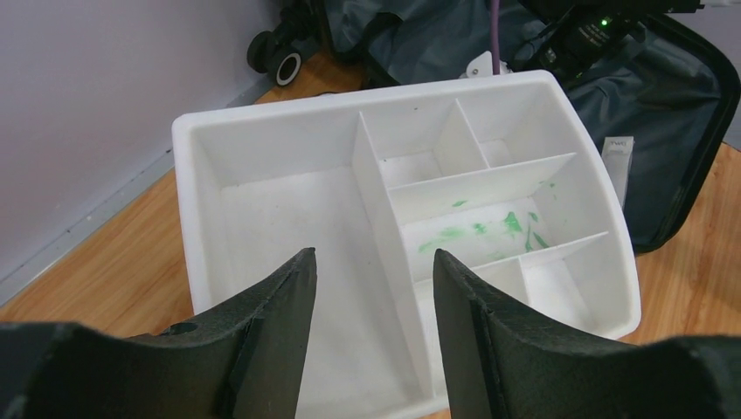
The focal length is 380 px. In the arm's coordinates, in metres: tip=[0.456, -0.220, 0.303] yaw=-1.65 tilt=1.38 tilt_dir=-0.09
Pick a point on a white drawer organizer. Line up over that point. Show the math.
White drawer organizer: at (280, 210)
Where the gripper would land: (361, 307)
Offset right in the picture ≈ -0.053 m
Offset up in the picture ≈ 0.058 m
Picture right, in the arm's axes = (cos(yaw), sin(yaw)) = (cos(-1.65), sin(-1.65)) = (-0.079, -0.997)
Picture up, in the arm's axes = (-sin(yaw), cos(yaw)) = (0.997, -0.079)
Move = offset right × picture right + offset up × picture up = -0.053 × (-0.079, -0.997) + 0.058 × (0.997, -0.079) = (0.062, 0.048) m
New position = tip + move = (0.456, -0.220) + (0.062, 0.048) = (0.518, -0.172) m
Length of the move = √(0.062² + 0.048²) = 0.078 m
Lined up to begin with (within 0.02 m)? 0.078 ≥ 0.02, so no
